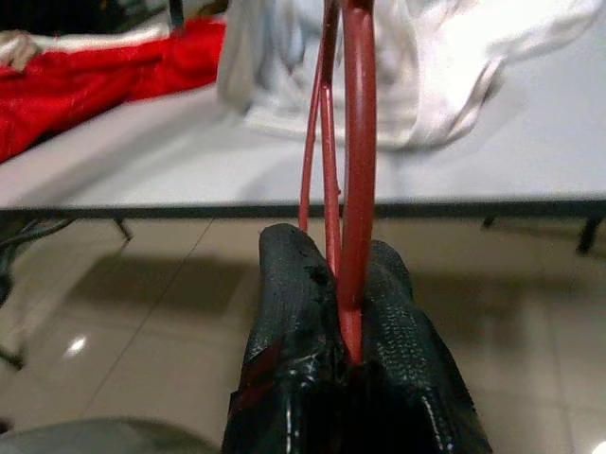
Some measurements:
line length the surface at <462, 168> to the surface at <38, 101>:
57.5 cm
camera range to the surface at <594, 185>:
19.7 cm
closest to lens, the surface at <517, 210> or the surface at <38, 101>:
The surface at <517, 210>
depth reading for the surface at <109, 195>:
34.0 cm
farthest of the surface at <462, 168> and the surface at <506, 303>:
The surface at <506, 303>
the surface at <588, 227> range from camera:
100.5 cm
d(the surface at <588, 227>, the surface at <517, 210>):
102.3 cm
